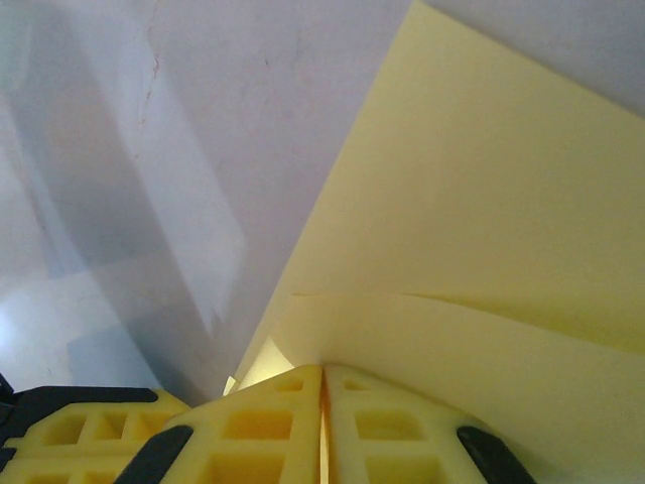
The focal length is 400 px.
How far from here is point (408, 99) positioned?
0.066 m

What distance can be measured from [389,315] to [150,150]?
0.089 meters

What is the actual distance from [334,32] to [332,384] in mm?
67

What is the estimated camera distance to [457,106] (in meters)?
0.061

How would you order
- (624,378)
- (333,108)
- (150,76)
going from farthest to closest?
(150,76) → (333,108) → (624,378)

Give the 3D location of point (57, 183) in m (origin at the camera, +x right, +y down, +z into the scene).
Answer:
(-0.119, -0.027, 0.177)

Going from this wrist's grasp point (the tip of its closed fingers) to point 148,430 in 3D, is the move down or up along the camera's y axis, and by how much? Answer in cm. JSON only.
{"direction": "down", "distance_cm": 2.5}

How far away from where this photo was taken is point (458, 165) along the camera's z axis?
6.3 centimetres

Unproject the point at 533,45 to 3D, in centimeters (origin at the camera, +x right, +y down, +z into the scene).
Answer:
(2.9, -2.6, 5.3)

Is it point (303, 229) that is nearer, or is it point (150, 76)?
point (303, 229)

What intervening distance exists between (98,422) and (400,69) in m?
0.127

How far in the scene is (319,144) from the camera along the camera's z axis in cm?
7.9

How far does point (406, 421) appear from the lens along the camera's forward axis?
0.070 metres

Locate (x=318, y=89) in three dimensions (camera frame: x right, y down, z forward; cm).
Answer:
(0.0, -3.0, 7.6)

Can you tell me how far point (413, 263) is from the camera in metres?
0.071

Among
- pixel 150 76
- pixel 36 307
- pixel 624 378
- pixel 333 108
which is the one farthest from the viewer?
pixel 36 307

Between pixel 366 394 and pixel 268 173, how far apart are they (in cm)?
5.1

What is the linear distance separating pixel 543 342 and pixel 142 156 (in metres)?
0.119

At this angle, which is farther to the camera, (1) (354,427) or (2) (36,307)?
(2) (36,307)

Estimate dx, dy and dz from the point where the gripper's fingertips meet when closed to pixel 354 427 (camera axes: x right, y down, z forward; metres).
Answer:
(0.004, -0.003, -0.029)

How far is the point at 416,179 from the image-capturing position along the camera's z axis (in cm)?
6.8

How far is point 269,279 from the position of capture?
99 mm

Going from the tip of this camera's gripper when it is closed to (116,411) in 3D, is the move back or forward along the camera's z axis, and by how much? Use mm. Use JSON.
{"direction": "forward", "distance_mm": 29}

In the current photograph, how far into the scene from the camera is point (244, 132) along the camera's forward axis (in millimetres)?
92

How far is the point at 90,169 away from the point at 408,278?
5.36 inches

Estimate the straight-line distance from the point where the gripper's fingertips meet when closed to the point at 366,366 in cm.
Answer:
1.5
